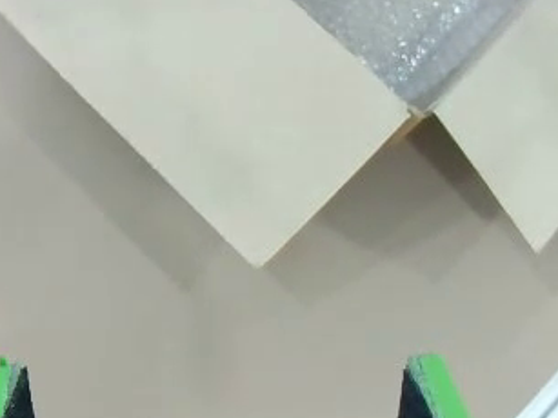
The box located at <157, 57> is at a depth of three hundred seventy-six millimetres.
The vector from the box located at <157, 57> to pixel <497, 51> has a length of one hundred ninety-six millimetres.
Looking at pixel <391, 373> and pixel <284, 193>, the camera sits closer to pixel <284, 193>.
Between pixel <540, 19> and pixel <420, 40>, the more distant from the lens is pixel <420, 40>.
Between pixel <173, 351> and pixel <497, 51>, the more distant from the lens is pixel <173, 351>.
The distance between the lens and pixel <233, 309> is four hundred forty-four millimetres.
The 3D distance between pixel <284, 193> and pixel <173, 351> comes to one hundred forty-seven millimetres.
